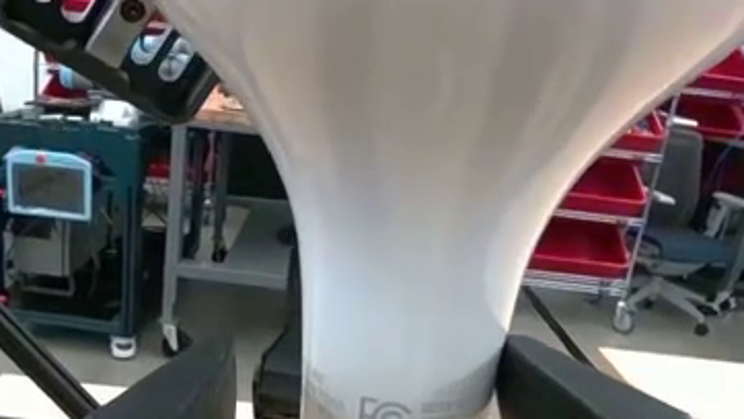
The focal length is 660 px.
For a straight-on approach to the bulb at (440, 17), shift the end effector 0.1 inches right and 2.1 inches up.
